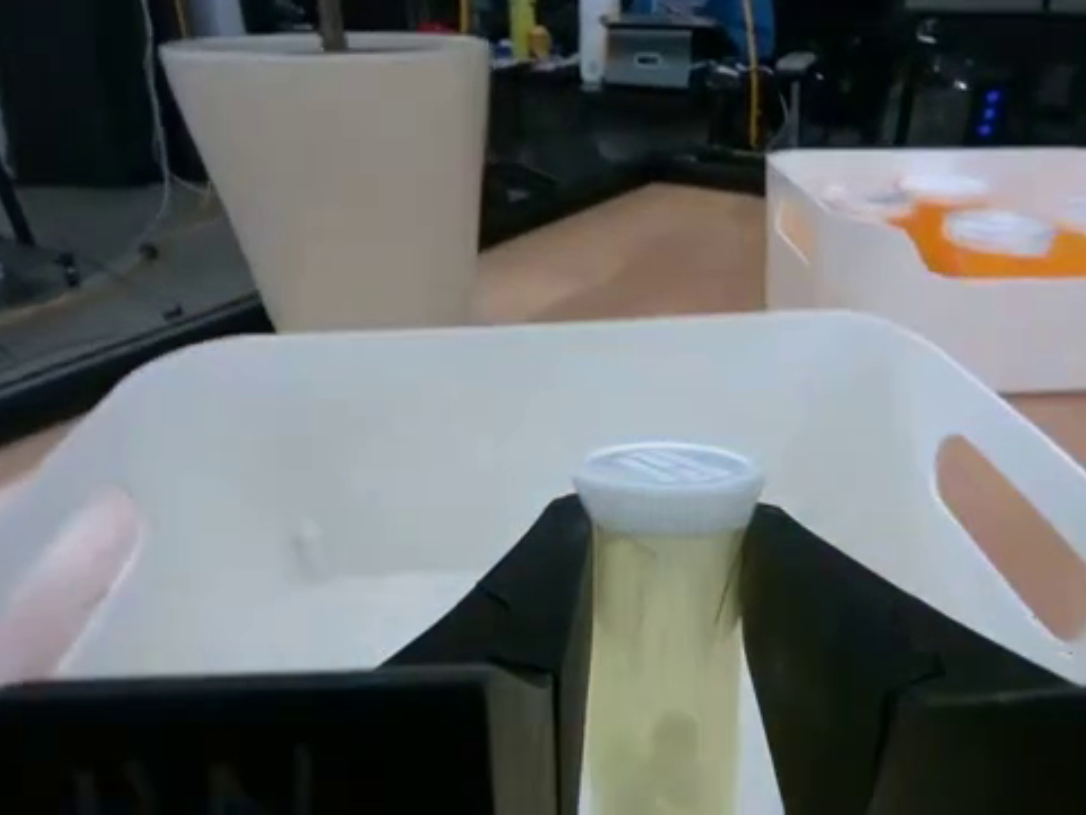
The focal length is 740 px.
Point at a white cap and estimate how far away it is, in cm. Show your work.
Location: (659, 487)
Opposite edges: (578, 489), (759, 489)
Size in pixels = 759 − 578 = 181 px
Actual size ≈ 2.4 cm
Depth = focal length × actual size / size in pixels = 740 × 2.4 / 181 = 9.8 cm
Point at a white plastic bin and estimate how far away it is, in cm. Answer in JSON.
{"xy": [1071, 331], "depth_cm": 31.2}
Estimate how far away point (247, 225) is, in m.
0.313
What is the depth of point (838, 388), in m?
0.192
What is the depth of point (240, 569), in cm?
19.1
